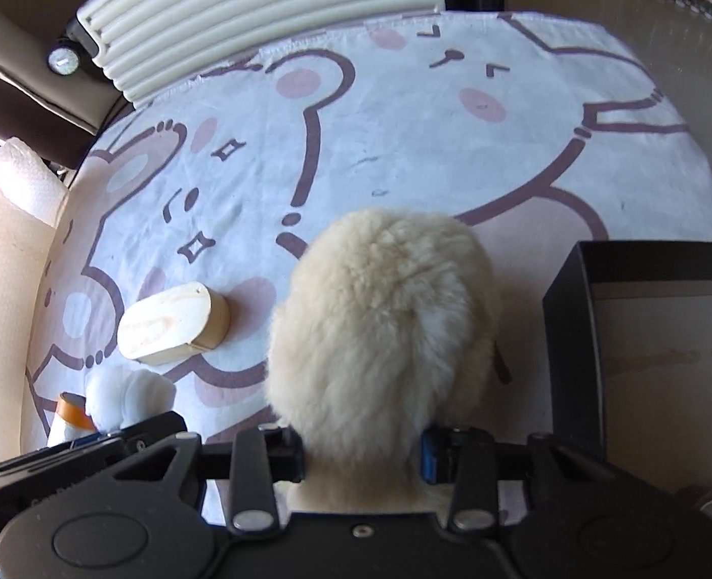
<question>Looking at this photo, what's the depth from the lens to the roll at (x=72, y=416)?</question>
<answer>21.8 cm.</answer>
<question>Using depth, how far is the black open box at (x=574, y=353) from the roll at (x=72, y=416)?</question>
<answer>33.1 cm.</answer>
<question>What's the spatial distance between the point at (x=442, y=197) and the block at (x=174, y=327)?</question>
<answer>19.7 cm.</answer>
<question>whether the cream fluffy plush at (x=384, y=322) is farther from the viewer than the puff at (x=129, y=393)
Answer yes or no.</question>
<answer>No.</answer>
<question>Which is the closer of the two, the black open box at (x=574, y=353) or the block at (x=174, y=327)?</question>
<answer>The black open box.</answer>
